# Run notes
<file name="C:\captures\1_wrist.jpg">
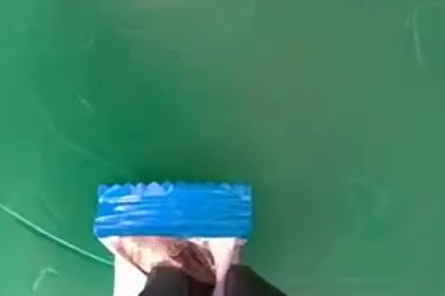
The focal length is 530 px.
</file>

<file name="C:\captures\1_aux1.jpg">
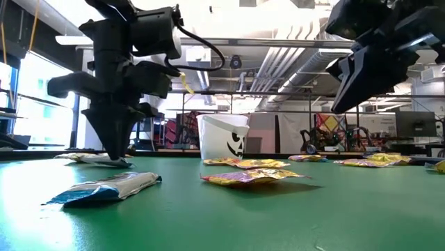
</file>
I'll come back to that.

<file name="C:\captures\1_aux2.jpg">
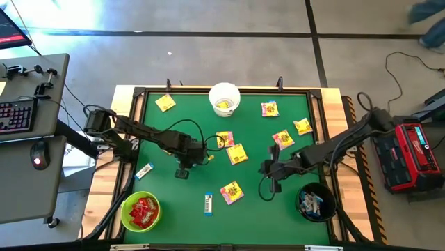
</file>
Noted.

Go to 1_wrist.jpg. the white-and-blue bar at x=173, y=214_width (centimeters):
1.2
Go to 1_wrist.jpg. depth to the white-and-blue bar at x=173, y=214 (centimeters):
10.7
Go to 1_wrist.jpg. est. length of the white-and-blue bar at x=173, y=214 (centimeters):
3.3
